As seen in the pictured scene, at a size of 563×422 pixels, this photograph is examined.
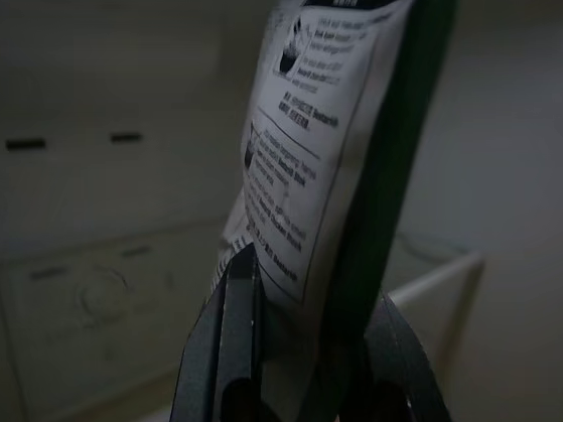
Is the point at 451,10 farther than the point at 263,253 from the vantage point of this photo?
No

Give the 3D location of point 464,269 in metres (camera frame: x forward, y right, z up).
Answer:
(0.325, 0.146, -0.047)

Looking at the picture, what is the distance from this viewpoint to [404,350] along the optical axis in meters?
0.07

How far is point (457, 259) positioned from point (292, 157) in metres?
0.30

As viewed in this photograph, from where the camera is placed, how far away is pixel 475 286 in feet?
1.06

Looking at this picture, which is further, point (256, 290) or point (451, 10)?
point (256, 290)

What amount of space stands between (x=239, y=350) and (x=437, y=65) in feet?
0.18

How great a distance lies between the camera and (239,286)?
7.8 centimetres

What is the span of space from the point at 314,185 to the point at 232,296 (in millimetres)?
27

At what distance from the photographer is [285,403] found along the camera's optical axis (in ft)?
0.25

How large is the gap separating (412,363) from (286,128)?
46 millimetres

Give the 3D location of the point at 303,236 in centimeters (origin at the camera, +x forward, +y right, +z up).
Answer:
(6.6, 0.4, -0.4)

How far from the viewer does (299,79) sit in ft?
0.24

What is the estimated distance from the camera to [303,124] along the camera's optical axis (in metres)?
0.07

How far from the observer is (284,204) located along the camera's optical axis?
70mm

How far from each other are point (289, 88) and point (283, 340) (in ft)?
0.15

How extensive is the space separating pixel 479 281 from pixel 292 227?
30.0 cm

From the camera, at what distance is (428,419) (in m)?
0.06

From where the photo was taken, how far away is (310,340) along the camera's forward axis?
7.0 cm

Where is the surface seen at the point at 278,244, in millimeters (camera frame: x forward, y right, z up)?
(72, -1, -6)
